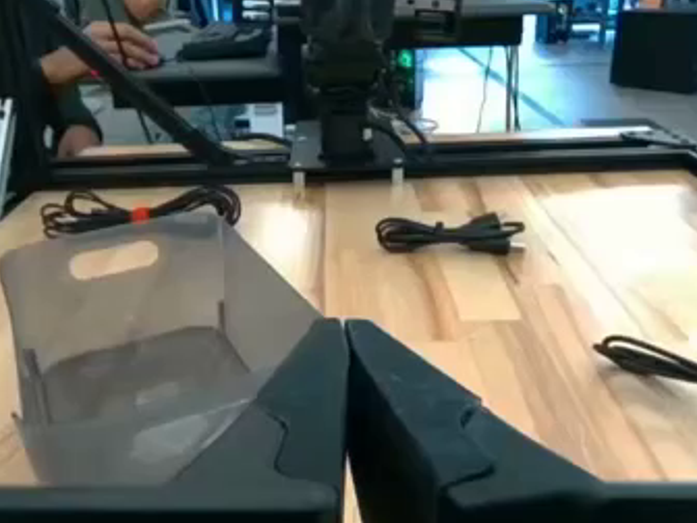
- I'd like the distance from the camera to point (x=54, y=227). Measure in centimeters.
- 61.1 centimeters
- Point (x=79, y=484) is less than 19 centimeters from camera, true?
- no
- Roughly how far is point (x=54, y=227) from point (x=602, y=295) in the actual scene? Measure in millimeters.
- 473 millimeters
